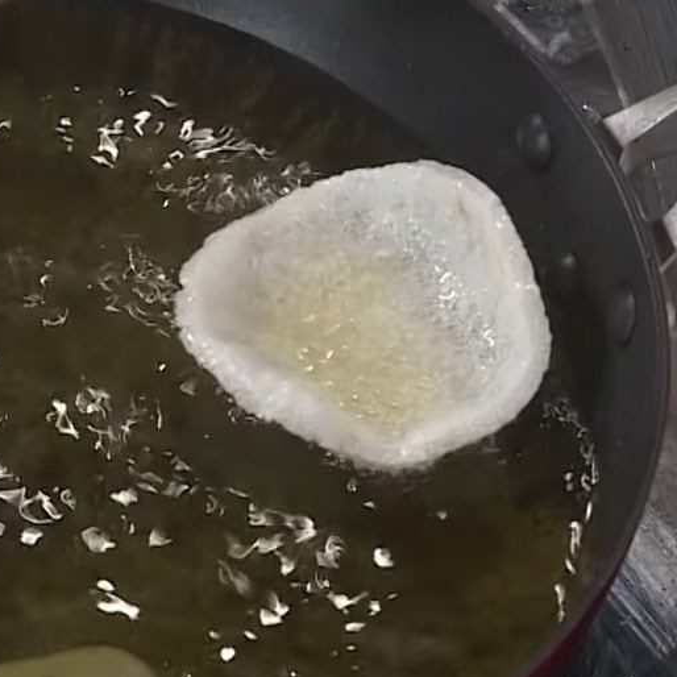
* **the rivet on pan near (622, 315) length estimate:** 13mm
